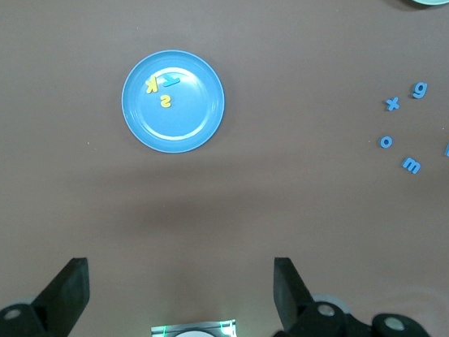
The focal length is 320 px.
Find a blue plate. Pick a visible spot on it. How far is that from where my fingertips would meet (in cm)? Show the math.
Where the fingertips would meet: at (182, 264), depth ≈ 16.4 cm
Blue plate: at (173, 97), depth ≈ 62.4 cm
Ahead = object depth - fingertip depth = 62.4 - 16.4 = 46.0 cm
Right of the fingertips ≈ -4.7 cm
Down from the fingertips ≈ -15.7 cm
Total distance = √(ahead² + right² + down²) = √(46.0² + (-4.7)² + (-15.7)²) = 48.8 cm
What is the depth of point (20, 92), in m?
0.61
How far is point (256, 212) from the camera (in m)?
0.69
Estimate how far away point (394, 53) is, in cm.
63.7
